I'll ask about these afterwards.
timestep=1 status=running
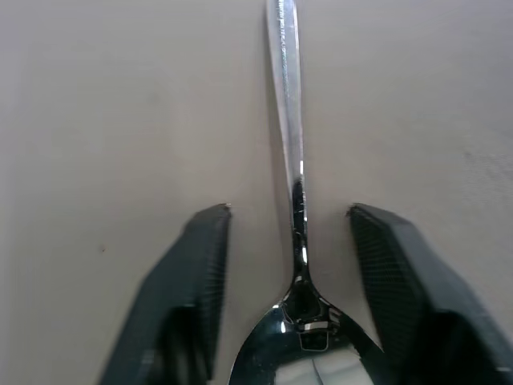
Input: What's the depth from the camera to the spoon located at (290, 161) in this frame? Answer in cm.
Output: 10.4 cm
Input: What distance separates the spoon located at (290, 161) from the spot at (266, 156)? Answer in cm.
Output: 0.8 cm
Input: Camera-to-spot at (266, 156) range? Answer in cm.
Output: 10.5 cm
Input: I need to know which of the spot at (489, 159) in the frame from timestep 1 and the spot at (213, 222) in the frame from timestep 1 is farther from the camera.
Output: The spot at (489, 159) in the frame from timestep 1
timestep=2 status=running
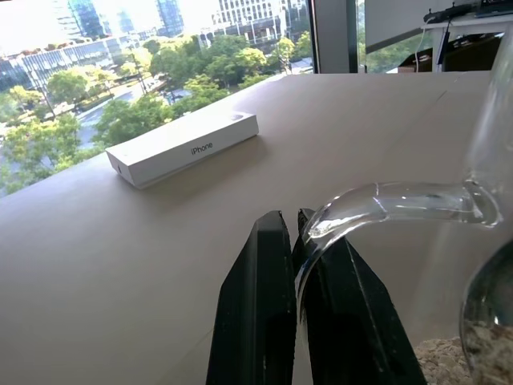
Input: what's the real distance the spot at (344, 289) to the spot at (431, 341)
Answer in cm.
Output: 7.1 cm
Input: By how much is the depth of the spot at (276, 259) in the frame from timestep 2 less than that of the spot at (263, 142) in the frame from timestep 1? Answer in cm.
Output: 3.6 cm
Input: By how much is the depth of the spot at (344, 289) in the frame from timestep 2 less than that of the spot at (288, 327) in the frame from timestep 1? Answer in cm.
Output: 2.9 cm
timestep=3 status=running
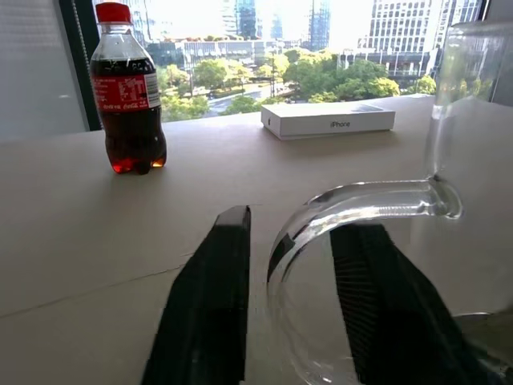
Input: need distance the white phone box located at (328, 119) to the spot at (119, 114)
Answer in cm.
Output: 25.6 cm
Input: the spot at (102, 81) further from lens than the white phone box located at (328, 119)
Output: No
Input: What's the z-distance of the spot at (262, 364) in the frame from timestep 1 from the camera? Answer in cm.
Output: 9.1 cm
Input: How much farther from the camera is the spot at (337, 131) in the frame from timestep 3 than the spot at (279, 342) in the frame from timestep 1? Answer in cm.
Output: 33.8 cm
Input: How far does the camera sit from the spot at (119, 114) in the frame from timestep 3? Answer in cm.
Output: 28.8 cm
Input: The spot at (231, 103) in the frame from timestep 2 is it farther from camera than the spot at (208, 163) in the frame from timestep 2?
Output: Yes
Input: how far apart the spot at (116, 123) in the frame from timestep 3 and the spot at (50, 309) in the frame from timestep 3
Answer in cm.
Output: 19.1 cm
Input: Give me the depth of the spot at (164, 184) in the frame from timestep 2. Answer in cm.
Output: 33.0 cm
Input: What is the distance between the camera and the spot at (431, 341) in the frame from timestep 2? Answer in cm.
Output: 11.2 cm
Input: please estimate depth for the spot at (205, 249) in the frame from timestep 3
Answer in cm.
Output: 7.2 cm
